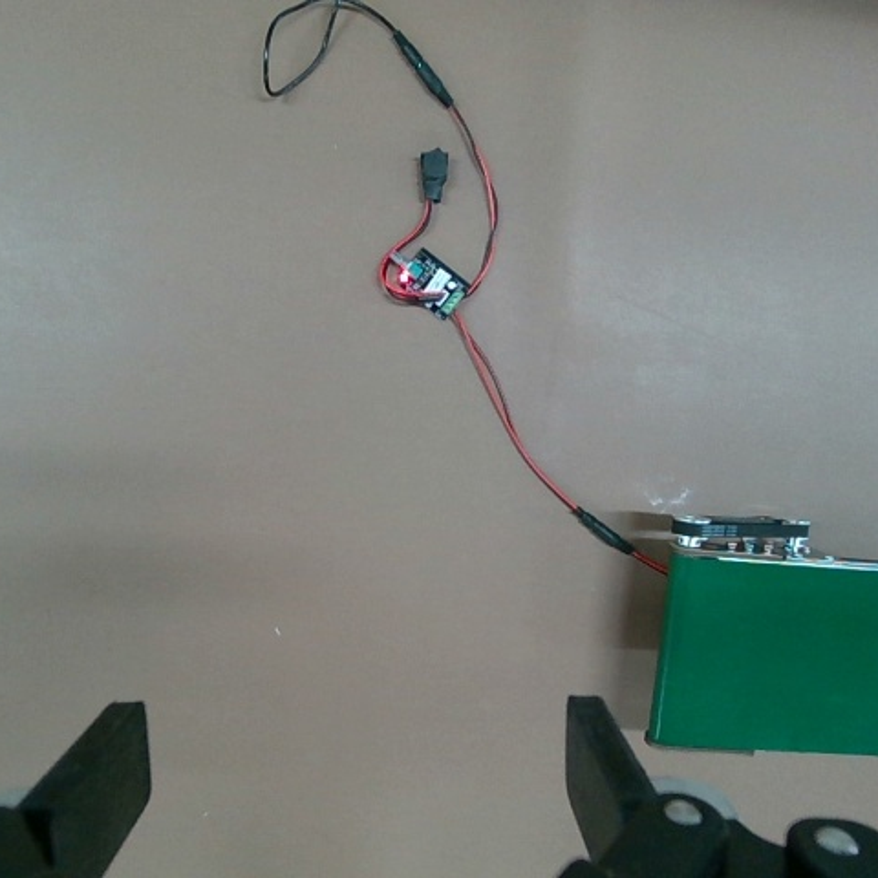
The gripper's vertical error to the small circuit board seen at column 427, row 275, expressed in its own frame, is 16 centimeters up.
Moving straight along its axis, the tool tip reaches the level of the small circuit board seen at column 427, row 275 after 41 centimeters.
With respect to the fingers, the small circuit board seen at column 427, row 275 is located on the right.
